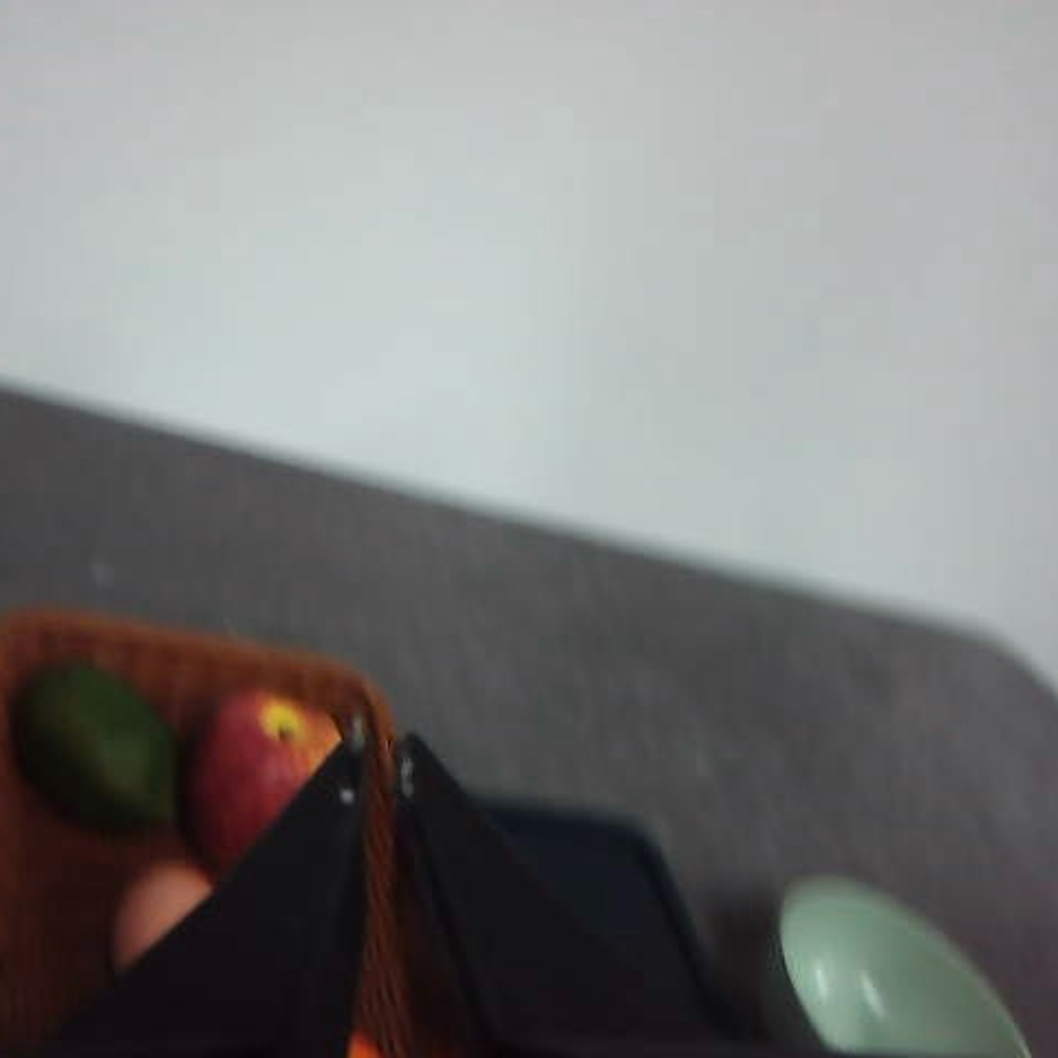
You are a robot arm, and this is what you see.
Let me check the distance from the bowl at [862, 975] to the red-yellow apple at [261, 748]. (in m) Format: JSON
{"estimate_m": 0.382}
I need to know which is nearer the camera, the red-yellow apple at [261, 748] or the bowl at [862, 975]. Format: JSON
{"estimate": "red-yellow apple"}
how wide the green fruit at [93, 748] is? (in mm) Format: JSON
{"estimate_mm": 66}
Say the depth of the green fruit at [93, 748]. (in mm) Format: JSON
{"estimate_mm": 415}
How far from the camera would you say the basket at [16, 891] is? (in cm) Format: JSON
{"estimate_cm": 40.1}
